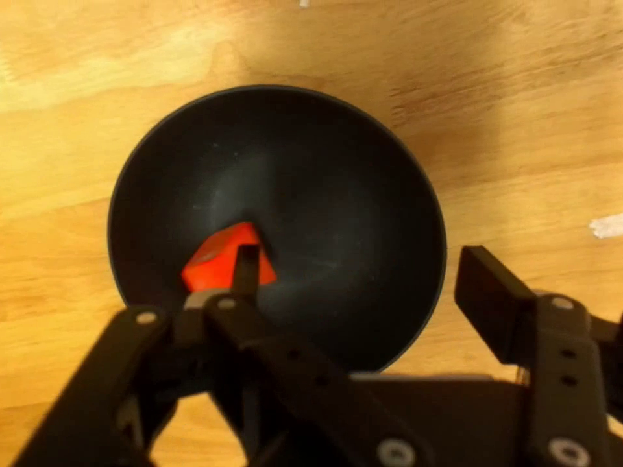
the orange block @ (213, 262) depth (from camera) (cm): 25.4
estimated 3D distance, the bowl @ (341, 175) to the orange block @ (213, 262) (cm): 9.0
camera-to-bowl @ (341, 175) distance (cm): 28.2
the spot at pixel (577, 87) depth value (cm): 26.2
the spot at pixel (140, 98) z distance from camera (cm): 28.1
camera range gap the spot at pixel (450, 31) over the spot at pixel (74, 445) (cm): 18.2
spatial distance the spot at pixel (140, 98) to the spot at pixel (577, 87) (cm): 24.3
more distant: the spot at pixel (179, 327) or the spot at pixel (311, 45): spot at pixel (311, 45)
